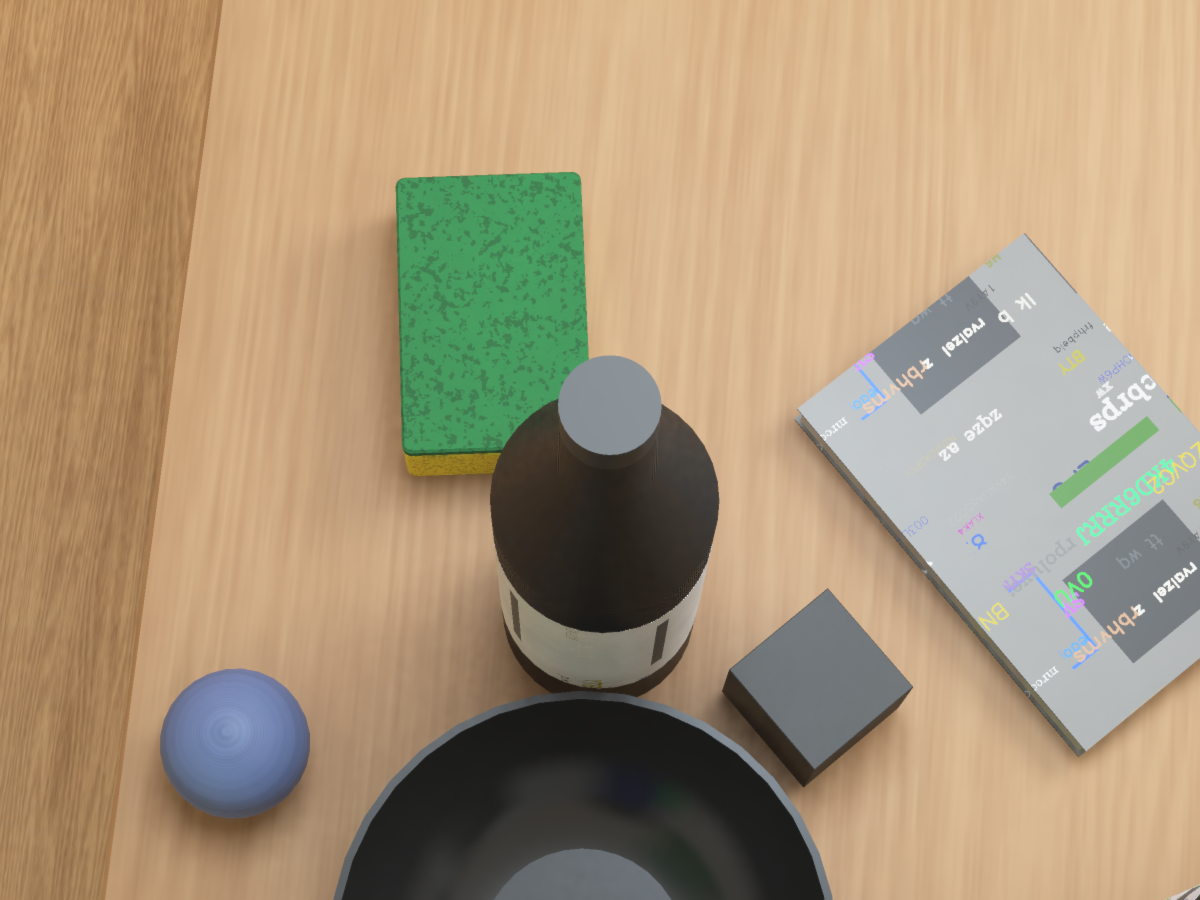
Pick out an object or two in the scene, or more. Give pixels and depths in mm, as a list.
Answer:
- block [815,687]: 1017 mm
- sponge [485,310]: 1065 mm

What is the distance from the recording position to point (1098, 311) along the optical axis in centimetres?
110.8

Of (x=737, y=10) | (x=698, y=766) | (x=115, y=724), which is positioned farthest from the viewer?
(x=115, y=724)

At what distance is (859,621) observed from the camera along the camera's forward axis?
1074 mm

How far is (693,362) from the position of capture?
110.1 centimetres

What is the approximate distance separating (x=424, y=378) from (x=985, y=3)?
0.966 feet

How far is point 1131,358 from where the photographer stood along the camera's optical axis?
1086 mm

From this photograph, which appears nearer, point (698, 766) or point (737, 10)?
point (698, 766)

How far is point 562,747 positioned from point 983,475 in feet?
0.657

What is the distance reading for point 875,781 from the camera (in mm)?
1058

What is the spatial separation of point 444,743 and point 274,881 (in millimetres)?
95

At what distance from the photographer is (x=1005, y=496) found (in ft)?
3.514

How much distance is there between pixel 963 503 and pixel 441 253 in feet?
0.752

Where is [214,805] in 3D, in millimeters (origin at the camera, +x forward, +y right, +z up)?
(1013, -144, -133)

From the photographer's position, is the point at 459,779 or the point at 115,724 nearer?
the point at 459,779

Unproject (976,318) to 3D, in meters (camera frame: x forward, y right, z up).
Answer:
(1.090, 0.152, 0.053)

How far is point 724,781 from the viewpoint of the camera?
102.4cm

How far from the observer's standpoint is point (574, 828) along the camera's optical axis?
1.047m
